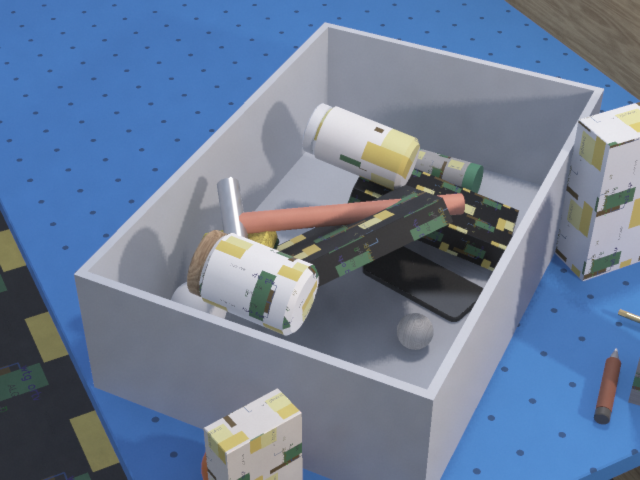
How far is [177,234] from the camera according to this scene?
1333 mm

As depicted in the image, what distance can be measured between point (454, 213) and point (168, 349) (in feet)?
1.276

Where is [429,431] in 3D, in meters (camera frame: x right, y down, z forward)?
(0.103, 0.181, 1.060)

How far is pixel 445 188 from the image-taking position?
4.783 feet

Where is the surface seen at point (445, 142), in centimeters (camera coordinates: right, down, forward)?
(17.9, -13.9, 159.9)

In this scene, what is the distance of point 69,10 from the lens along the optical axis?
6.446 ft

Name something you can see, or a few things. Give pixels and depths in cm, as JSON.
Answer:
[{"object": "marker", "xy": [607, 389], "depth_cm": 125.0}, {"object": "jar", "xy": [361, 146], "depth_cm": 138.7}]

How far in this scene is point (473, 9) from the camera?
6.466ft

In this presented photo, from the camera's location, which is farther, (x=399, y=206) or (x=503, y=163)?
(x=503, y=163)

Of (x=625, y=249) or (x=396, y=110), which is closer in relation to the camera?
(x=625, y=249)

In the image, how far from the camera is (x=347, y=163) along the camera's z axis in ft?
4.602

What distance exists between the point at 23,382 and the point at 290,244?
1166 mm

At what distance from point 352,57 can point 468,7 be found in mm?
471

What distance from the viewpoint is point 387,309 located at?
1.371 metres

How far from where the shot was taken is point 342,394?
1.086m

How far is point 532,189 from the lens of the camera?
1.560 m

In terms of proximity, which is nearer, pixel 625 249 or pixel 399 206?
pixel 399 206

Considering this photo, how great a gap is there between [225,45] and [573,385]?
889mm
